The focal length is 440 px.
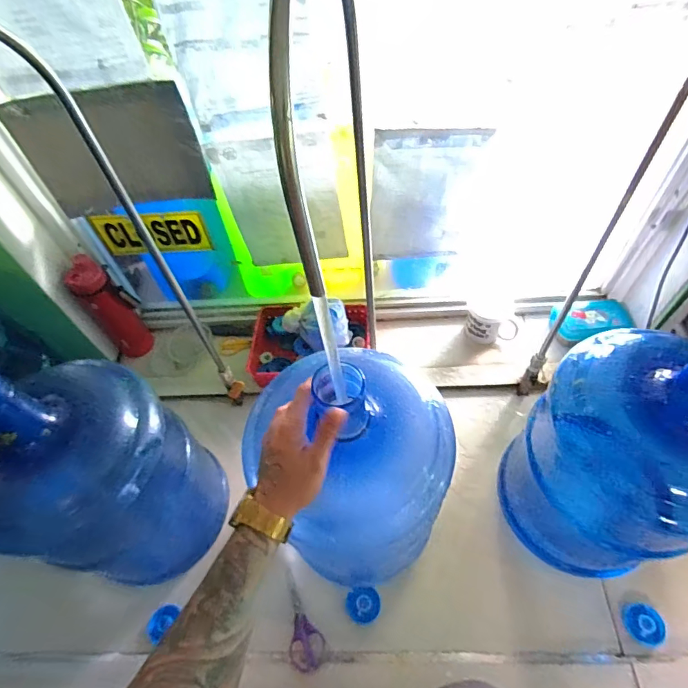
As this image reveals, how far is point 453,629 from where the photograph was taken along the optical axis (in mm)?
741

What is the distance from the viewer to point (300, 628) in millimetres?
704

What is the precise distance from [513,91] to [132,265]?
1.00 meters

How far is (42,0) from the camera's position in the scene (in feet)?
1.94

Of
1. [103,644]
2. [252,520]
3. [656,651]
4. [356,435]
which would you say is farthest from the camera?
[103,644]

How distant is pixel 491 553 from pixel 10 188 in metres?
1.08

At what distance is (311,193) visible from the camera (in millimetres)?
816

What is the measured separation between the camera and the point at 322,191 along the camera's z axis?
2.664 ft

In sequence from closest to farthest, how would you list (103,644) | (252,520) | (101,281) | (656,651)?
(252,520)
(656,651)
(103,644)
(101,281)

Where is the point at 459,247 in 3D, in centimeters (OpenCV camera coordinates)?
(24.7, -20.6, 93.7)

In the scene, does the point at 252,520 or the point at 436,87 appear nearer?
the point at 252,520

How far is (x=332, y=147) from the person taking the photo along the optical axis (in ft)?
2.46

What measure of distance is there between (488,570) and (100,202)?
98.7 centimetres

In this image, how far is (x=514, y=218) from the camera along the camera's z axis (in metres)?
0.88

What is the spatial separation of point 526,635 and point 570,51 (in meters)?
0.91

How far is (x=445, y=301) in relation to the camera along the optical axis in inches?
39.96

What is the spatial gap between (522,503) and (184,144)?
85.8 cm

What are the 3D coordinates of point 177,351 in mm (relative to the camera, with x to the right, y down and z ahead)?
(-401, 17, 1055)

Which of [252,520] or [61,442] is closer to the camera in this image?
[252,520]

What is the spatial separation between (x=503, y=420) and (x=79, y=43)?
3.130 feet

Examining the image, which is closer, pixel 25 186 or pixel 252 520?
pixel 252 520

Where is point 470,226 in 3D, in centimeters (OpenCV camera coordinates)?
(26.2, -24.2, 90.8)

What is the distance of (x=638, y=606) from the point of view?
2.301ft
